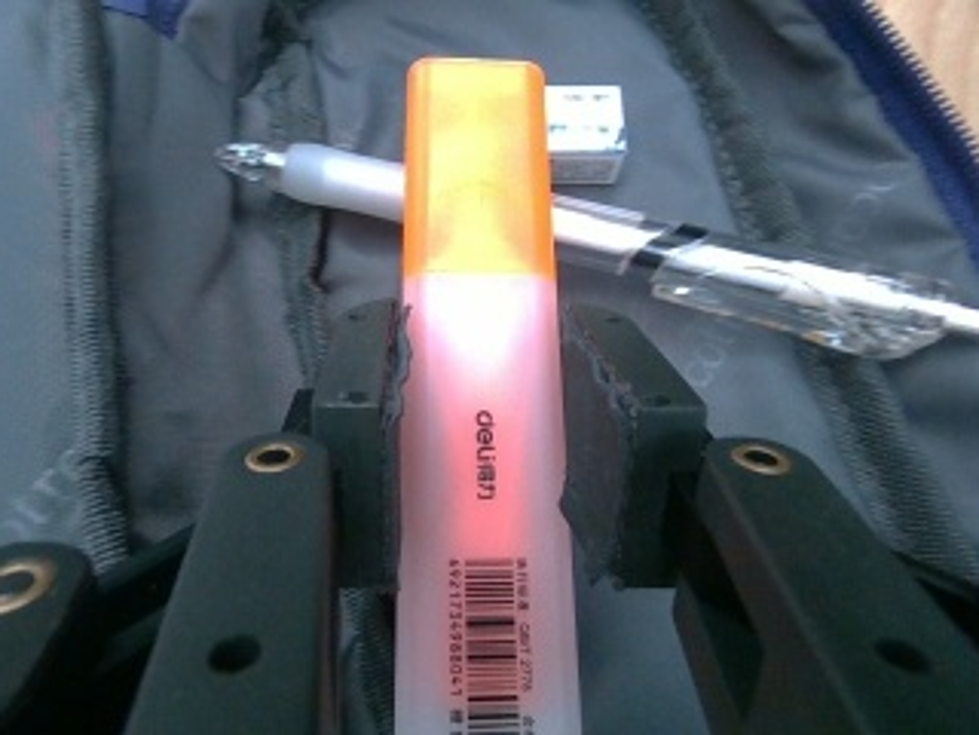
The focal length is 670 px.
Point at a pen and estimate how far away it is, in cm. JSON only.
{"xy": [867, 313], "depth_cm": 11.5}
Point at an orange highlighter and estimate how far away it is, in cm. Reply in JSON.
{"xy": [484, 574], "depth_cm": 8.1}
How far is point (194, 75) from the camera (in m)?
0.14
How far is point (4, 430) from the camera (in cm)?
9.7
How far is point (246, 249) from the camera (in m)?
0.14
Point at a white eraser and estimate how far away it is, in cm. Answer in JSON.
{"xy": [582, 108], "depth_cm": 13.5}
